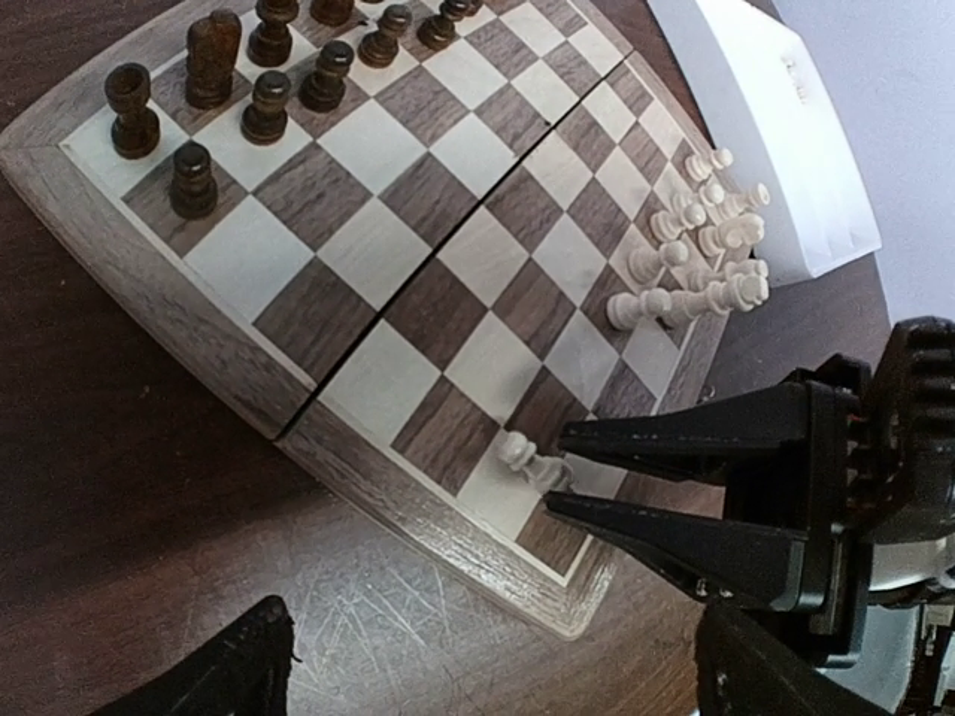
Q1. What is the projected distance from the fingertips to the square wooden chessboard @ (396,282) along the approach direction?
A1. 98 millimeters in the pointing direction.

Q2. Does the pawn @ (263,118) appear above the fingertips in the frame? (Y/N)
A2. Y.

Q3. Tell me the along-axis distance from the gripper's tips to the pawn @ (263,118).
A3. About 90 millimeters.

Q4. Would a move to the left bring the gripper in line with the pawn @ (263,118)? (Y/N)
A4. Y

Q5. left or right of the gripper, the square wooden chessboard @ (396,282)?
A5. Pretty sure it's left.

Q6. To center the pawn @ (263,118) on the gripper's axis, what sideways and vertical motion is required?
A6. Go 74 millimeters left and 104 millimeters up.

